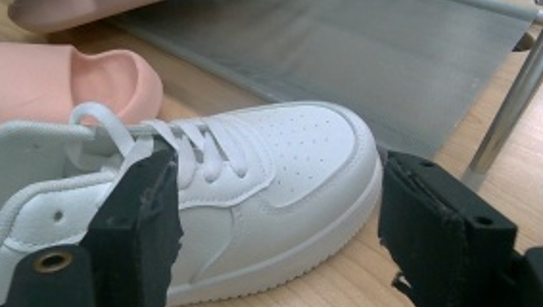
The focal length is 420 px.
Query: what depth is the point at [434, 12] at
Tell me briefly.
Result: That's 0.427 metres.
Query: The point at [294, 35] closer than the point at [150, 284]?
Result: No
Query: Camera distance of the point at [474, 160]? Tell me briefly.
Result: Looks like 0.248 metres.
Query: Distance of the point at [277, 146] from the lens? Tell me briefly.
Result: Roughly 0.210 metres.
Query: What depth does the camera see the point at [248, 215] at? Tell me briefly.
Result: 0.188 metres, roughly.
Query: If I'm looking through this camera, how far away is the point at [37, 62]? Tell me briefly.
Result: Somewhere near 0.265 metres.
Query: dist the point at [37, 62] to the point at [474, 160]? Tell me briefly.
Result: Best guess: 0.279 metres.
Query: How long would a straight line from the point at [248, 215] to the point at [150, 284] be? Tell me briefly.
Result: It's about 0.113 metres.
